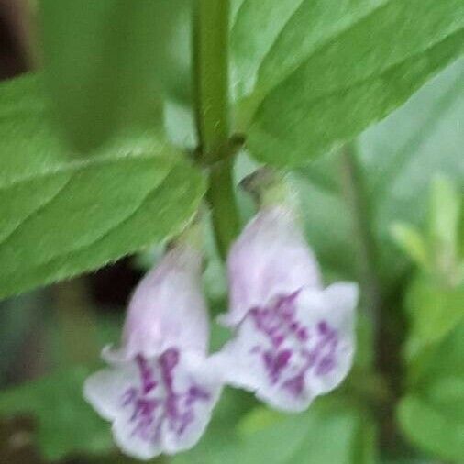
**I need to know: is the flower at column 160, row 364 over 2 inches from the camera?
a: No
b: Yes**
b

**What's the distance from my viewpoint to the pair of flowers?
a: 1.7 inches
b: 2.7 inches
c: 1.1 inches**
b

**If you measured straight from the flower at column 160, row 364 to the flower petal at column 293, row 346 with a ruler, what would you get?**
0.3 inches.

